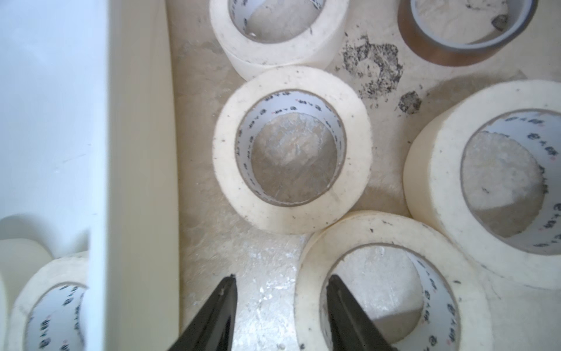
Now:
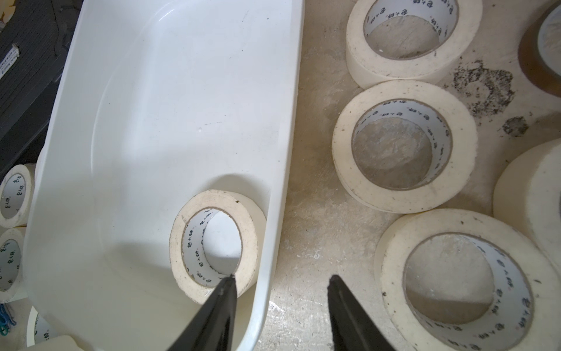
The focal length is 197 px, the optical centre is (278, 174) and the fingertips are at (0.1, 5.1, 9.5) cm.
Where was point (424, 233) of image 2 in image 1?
[334, 254]
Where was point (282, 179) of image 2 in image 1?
[103, 235]
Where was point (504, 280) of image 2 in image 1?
[428, 281]
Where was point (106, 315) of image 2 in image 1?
out of view
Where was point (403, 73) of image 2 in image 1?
[281, 59]
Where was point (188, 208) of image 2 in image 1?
[29, 294]
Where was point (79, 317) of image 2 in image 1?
out of view
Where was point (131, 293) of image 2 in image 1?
out of view
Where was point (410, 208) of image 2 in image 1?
[314, 226]
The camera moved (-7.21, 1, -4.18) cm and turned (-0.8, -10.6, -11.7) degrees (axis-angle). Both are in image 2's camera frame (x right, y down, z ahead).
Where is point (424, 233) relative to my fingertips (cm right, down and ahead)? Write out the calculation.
Same point in image 1: (334, 254)
Lens distortion: small
Corrected for the turn = (334, 254) rotated by (0.8, 10.6, 11.7) degrees = (356, 270)
Shift in x = 356 − 424 = -68 px
Pixels from centre = 356 − 278 = 78 px
Depth = (focal length × move right − pixels from centre × move ahead) / shift = (197 × (-7.21) − 78 × (-4.18)) / (-68) = (-1420.37 − (-326.04)) / (-68) = -1094.33 / (-68) = 16.1 cm
Right of the camera ≈ 12.0 cm
Down from the camera ≈ 4.5 cm
From the fingertips = (right, down, depth) − fingertips = (12.0, 4.5, 16.1) − (0.1, 5.1, 9.5) = (11.9, -0.6, 6.6) cm
Would closing now pinch that exact spot? no
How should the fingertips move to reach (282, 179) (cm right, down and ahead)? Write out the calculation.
Same point in image 1: (103, 235)
Lens distortion: small
Corrected for the turn = (103, 235) rotated by (0.8, 10.6, 11.7) degrees = (153, 196)
Shift in x = 153 − 282 = -129 px
Pixels from centre = 153 − 278 = -125 px
Depth = (focal length × move right − pixels from centre × move ahead) / shift = (197 × (-7.21) − (-125) × (-4.18)) / (-129) = (-1420.37 − 522.5) / (-129) = -1942.87 / (-129) = 15.1 cm
Right of the camera = (x − centre x) × depth / focal length = (282 − 278) × 15.1 / 197 = 0.3 cm
Down from the camera = (y − centre y) × depth / focal length = (179 − 174) × 15.1 / 197 = 0.4 cm
From the fingertips = (right, down, depth) − fingertips = (0.3, 0.4, 15.1) − (0.1, 5.1, 9.5) = (0.2, -4.7, 5.6) cm
Would closing now pinch that exact spot? no
